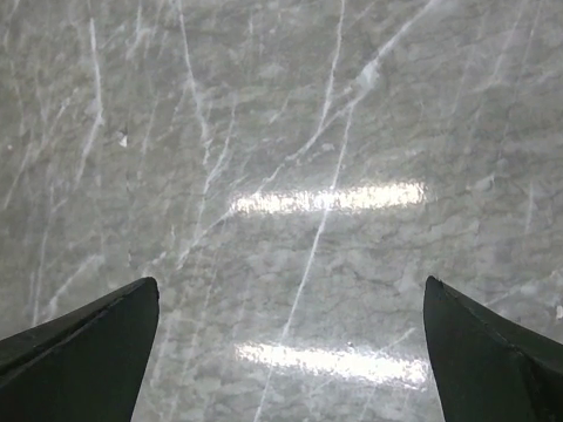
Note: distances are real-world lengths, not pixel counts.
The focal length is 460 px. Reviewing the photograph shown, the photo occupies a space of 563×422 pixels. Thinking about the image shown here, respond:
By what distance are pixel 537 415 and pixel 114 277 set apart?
40.6 centimetres

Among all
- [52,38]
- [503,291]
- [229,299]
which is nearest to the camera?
[503,291]

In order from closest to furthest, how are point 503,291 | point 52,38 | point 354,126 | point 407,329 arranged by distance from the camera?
point 503,291 < point 407,329 < point 354,126 < point 52,38

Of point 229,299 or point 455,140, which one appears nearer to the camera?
point 455,140

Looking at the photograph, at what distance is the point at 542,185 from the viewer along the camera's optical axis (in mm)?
251

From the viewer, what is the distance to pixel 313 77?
32.7 centimetres

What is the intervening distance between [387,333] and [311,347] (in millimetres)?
58

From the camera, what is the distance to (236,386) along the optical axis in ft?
1.164

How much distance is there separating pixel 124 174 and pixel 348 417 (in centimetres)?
27.9

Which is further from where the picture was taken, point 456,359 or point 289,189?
point 289,189

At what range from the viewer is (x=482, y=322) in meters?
0.099

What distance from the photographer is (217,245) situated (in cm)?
36.7

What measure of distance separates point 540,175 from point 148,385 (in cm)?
34.9

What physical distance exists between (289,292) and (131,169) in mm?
188

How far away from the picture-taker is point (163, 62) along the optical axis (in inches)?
15.76

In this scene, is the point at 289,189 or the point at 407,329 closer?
the point at 407,329

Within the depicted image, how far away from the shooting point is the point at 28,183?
49.6 cm

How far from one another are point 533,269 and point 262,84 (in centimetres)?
22.3

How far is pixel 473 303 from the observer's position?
116 millimetres

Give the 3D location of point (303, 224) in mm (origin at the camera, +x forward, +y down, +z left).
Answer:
(328, 10, -16)

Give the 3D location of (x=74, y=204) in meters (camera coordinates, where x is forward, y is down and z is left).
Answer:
(0.457, -0.006, 0.200)

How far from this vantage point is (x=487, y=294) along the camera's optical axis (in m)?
0.264

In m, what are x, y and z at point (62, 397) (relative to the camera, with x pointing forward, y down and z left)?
(0.093, 0.038, 0.044)
